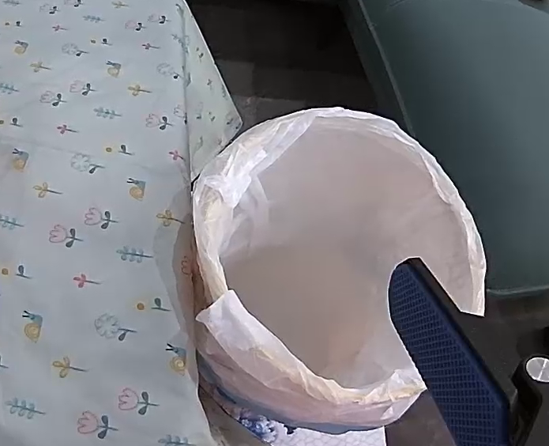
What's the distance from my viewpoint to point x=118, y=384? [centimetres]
Roughly 29.0 centimetres.

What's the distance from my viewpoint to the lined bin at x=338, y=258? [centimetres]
Roughly 54.6 centimetres.

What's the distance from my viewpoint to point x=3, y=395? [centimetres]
Roughly 26.0 centimetres.

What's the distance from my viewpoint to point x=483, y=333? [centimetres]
Roughly 9.2 centimetres.

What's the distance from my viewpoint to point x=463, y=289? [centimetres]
Roughly 40.1 centimetres.

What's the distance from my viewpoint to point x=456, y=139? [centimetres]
Roughly 65.7 centimetres.

